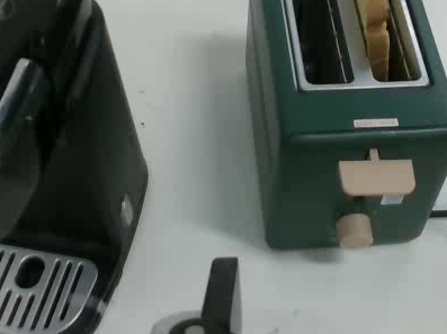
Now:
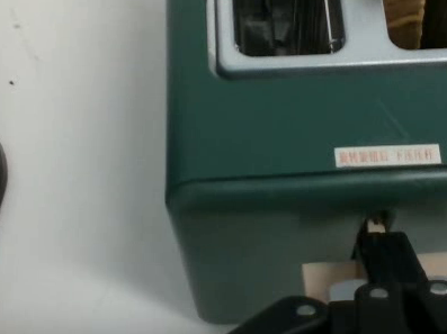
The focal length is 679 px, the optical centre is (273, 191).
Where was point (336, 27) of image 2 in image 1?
[348, 74]
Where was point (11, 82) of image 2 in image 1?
[142, 123]
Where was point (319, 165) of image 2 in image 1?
[347, 126]
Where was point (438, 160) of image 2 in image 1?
[397, 124]
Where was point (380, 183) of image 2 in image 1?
[373, 134]
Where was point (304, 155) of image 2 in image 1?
[340, 123]
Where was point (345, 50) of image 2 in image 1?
[353, 82]
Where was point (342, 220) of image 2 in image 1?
[356, 155]
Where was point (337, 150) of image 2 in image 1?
[354, 120]
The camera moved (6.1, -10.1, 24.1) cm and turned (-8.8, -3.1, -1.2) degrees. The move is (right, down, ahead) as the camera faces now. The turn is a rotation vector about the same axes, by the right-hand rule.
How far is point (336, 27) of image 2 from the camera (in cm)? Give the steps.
In image 1: (348, 74)
Lens distortion: small
With the camera's turn undone = (348, 74) rotated by (8.8, 3.1, 1.2) degrees = (393, -36)
Parallax in y = -36 - 27 = -63 px
Pixels from centre = -36 - 191 = -227 px
Depth = (focal length · move down - pixels from centre · move ahead) / parallax = (679 · (-10.1) - (-227) · 24.1) / (-63) = (-6857.9 - (-5470.7)) / (-63) = -1387.2 / (-63) = 22.0 cm
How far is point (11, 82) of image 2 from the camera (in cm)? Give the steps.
In image 1: (142, 123)
Lens distortion: small
With the camera's turn undone = (142, 123) rotated by (8.8, 3.1, 1.2) degrees = (179, 14)
Parallax in x = 179 - 11 = 168 px
Pixels from centre = 179 - 273 = -94 px
Depth = (focal length · move right - pixels from centre · move ahead) / parallax = (679 · 6.1 - (-94) · 24.1) / 168 = (4141.9 - (-2265.4)) / 168 = 6407.3 / 168 = 38.1 cm
